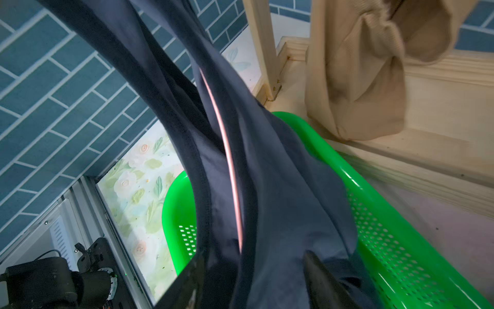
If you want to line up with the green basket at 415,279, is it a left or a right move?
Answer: The green basket at 415,279? right.
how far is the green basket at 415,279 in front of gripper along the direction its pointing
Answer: About 6.0 centimetres along the axis.
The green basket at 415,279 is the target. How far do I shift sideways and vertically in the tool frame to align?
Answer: Move the gripper 19.1 centimetres to the right and 11.6 centimetres down.
